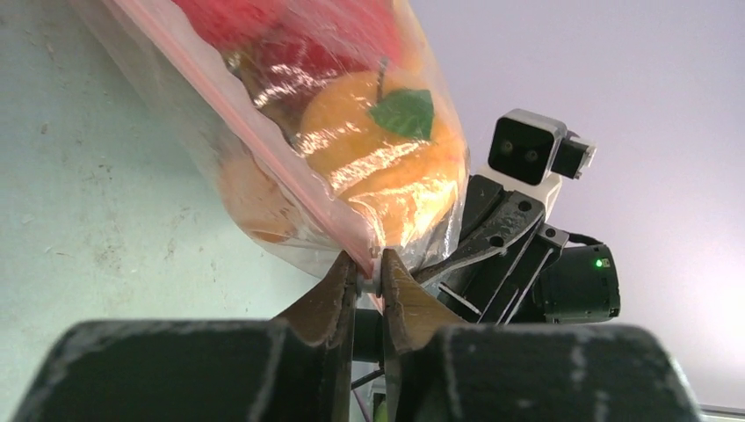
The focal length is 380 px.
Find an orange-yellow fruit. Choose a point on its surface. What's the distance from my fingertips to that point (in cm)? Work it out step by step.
Where the fingertips would meet: pixel (368, 257), depth ≈ 14.9 cm
Orange-yellow fruit: pixel (394, 175), depth ≈ 14.9 cm
Forward = object depth − fingertip depth = 14.9 − 14.9 = 0.0 cm
Right of the fingertips ≈ 1.0 cm
Down from the fingertips ≈ -3.2 cm
Total distance = √(forward² + right² + down²) = √(0.0² + 1.0² + (-3.2)²) = 3.4 cm
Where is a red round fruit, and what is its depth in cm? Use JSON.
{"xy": [228, 22], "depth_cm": 12.5}
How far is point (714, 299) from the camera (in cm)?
67.0
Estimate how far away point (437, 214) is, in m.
0.17
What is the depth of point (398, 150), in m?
0.15
